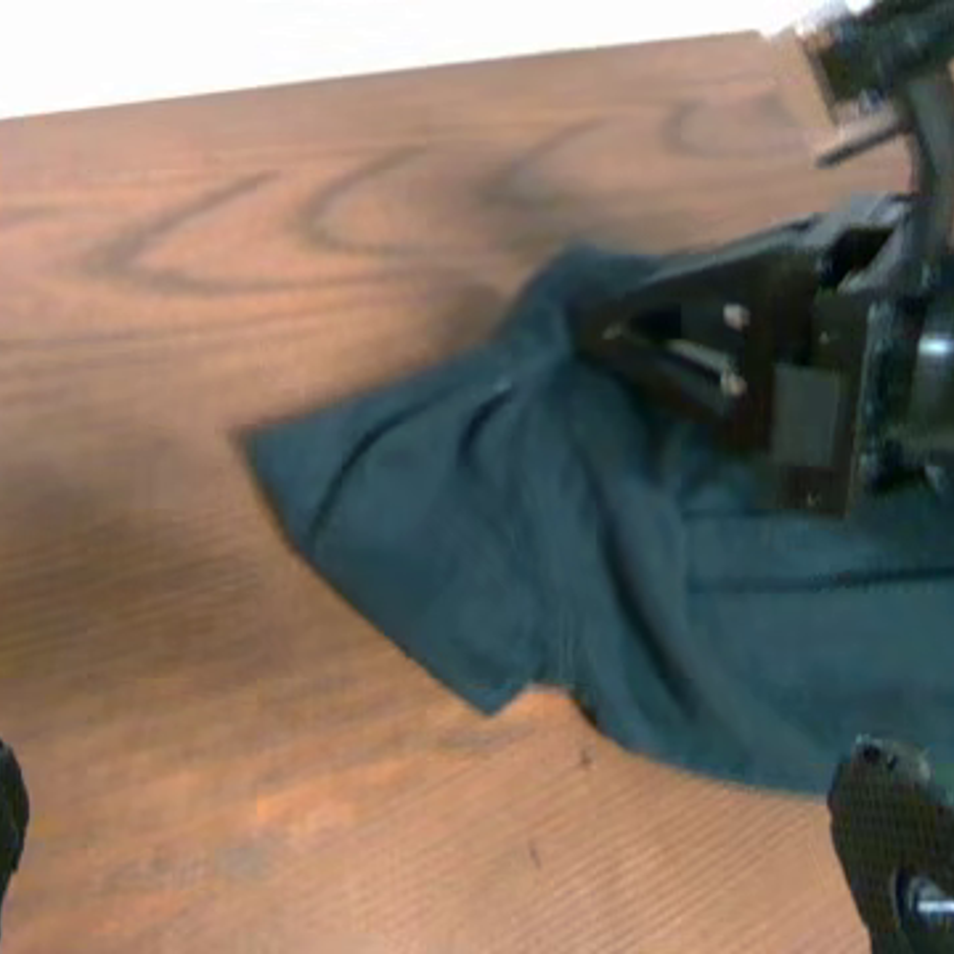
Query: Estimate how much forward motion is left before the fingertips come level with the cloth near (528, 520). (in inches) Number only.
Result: 9.1
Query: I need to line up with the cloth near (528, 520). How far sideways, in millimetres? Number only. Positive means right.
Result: 38
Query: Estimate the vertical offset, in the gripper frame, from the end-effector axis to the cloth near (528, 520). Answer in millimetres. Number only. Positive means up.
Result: -94
